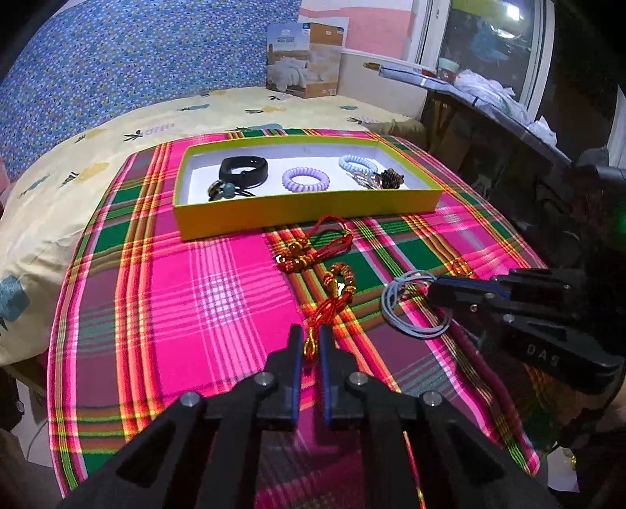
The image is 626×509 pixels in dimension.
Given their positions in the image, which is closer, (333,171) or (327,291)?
(327,291)

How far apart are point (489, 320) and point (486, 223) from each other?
0.256m

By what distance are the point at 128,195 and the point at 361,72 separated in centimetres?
152.4

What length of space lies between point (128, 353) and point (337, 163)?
1.037 ft

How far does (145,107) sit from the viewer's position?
81.7cm

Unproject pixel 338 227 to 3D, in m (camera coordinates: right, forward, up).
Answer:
(0.026, 0.212, 0.037)

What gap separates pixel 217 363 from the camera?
4.70 inches

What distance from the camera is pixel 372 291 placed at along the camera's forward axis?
0.554 ft

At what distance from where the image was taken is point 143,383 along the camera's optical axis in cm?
10.1

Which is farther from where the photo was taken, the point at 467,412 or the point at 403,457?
the point at 467,412

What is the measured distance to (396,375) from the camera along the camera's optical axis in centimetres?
12.7

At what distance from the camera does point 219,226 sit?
7.05 inches

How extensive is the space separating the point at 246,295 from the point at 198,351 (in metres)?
0.049

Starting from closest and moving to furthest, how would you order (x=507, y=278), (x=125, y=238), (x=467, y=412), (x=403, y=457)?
(x=403, y=457) → (x=467, y=412) → (x=507, y=278) → (x=125, y=238)

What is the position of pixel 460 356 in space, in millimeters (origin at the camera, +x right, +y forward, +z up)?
(107, 137, -62)

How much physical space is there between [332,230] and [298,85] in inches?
55.41

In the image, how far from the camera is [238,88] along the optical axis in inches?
45.54

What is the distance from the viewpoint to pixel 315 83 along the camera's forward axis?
1129 mm

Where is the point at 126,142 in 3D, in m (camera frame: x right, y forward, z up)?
(-0.606, 0.539, 0.419)

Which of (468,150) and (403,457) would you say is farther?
(468,150)

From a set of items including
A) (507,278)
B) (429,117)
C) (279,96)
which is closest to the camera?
(507,278)

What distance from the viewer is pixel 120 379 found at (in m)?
0.097

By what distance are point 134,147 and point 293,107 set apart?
2.355ft
